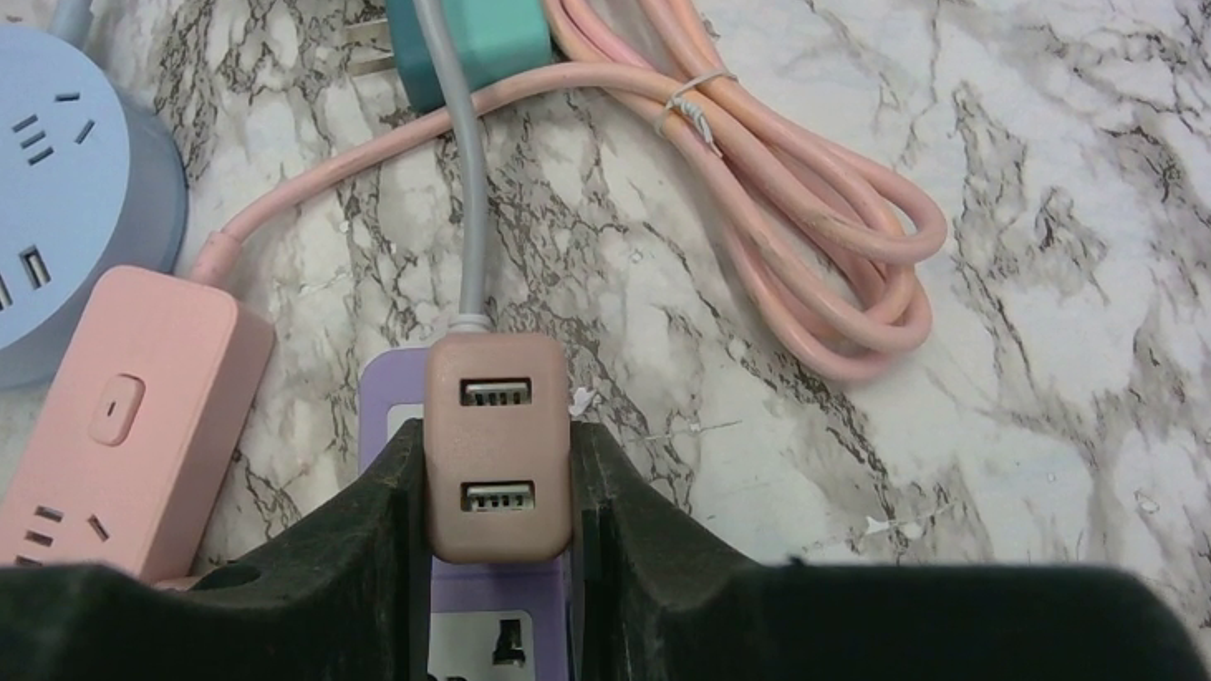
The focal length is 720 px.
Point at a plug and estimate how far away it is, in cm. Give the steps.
Position in the image: (494, 373)
Opposite edges: (494, 334), (500, 561)
Size in the image = sqrt((500 - 494)**2 + (561 - 334)**2) = 227 px
Real size ~ 3.9 cm
Depth = focal length * real size / size in the image = 720 * 3.9 / 227 = 12.4 cm
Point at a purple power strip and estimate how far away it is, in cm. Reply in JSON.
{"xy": [471, 589], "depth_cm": 16.6}
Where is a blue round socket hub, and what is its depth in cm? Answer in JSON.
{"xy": [12, 176], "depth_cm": 20.3}
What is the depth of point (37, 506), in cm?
18.1
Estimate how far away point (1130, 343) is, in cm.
19.8
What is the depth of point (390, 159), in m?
0.228
